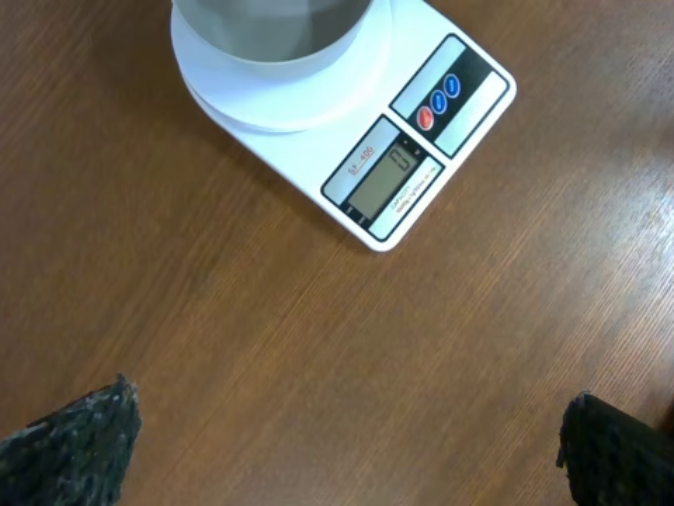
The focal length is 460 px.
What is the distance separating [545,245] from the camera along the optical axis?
1.024 feet

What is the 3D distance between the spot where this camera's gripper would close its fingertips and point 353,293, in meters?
0.222

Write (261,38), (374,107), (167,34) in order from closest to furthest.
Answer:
1. (261,38)
2. (374,107)
3. (167,34)

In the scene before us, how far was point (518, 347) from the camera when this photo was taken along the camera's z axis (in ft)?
1.010

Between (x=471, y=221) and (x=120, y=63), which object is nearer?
(x=471, y=221)

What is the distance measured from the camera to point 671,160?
1.021 feet

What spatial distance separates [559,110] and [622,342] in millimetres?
169

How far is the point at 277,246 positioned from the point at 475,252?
13.9cm

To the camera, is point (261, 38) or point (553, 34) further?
point (553, 34)

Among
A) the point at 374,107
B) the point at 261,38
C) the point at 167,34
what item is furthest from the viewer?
the point at 167,34

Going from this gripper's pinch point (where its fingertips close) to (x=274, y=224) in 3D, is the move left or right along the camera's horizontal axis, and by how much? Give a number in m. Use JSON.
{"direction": "left", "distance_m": 0.047}

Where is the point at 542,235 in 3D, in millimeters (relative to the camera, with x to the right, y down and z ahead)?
(144, -12, 313)

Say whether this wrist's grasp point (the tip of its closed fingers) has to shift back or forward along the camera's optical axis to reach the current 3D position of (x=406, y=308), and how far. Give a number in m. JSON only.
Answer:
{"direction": "forward", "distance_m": 0.219}

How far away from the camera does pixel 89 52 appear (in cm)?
34.3

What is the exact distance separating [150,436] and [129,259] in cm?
12.4

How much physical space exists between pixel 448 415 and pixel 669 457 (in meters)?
0.255

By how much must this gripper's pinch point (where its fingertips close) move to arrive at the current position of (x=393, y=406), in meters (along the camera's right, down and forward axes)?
(0.036, 0.071, 0.215)

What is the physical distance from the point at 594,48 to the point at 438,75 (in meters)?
0.123

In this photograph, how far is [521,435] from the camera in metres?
0.303

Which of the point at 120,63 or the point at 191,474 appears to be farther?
the point at 120,63

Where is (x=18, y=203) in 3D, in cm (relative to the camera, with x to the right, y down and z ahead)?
(-22.9, -3.6, 33.7)

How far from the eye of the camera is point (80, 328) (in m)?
0.327

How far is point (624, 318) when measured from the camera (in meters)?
0.305

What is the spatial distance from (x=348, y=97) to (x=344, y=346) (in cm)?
16.6

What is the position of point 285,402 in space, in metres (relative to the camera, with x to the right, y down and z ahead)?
(-0.035, 0.103, 0.314)

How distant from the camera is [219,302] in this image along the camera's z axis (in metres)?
0.322

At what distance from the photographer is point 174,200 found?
33.0cm
